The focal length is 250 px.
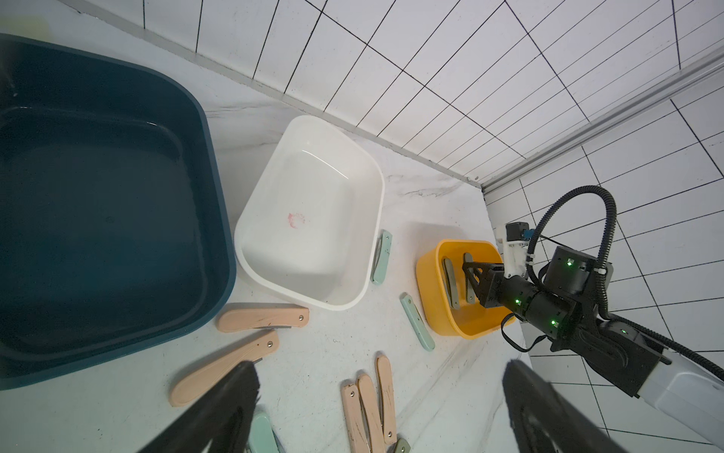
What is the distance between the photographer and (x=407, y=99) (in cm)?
51.1

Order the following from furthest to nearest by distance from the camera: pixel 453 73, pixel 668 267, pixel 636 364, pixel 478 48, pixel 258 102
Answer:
pixel 668 267, pixel 453 73, pixel 478 48, pixel 258 102, pixel 636 364

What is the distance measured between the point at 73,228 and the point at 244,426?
10.45 inches

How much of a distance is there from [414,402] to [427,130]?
1.676ft

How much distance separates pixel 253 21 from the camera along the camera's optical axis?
1.157 ft

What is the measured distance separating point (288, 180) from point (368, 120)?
0.825ft

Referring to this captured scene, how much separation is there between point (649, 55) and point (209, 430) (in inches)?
31.95

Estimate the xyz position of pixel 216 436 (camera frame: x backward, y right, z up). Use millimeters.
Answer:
(-76, -47, -58)

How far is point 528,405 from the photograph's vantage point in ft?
0.251

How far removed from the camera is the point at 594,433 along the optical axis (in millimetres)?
62

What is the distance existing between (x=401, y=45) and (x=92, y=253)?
459 millimetres

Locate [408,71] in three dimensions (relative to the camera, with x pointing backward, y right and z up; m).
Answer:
(-0.457, 0.060, 0.262)

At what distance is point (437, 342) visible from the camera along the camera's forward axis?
1.500ft

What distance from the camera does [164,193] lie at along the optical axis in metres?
0.272

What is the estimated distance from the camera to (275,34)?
0.372 meters

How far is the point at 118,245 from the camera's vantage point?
0.776ft

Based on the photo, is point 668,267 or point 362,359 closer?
point 362,359

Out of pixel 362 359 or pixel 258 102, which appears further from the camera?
pixel 258 102

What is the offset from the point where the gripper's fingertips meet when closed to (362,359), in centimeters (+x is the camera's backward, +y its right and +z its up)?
(-26.0, -1.7, -12.1)

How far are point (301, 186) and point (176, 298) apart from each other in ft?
0.669

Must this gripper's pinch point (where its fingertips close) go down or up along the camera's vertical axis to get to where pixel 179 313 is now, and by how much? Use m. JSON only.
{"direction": "down", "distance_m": 0.028}

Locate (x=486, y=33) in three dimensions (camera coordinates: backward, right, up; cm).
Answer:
(-41.5, 18.2, 29.8)

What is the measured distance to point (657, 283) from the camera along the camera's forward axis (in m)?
0.542

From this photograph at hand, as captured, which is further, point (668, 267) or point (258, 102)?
point (668, 267)

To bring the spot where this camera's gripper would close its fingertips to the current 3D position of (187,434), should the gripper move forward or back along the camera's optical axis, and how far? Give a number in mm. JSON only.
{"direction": "back", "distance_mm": 31}

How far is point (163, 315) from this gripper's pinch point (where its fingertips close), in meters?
0.248

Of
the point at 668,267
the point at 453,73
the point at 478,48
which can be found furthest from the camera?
the point at 668,267
